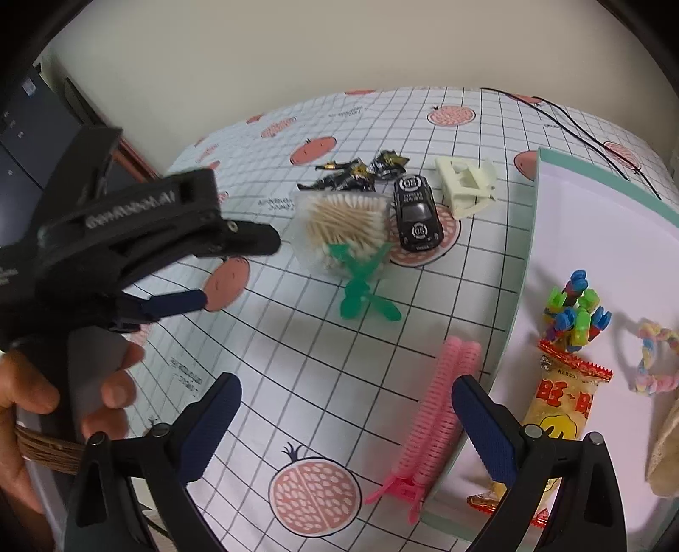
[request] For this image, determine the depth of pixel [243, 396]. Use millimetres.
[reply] roughly 186 mm
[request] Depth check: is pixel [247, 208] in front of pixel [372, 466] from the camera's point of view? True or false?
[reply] false
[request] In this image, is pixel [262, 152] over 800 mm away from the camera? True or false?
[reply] false
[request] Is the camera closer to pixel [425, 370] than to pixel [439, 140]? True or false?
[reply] true
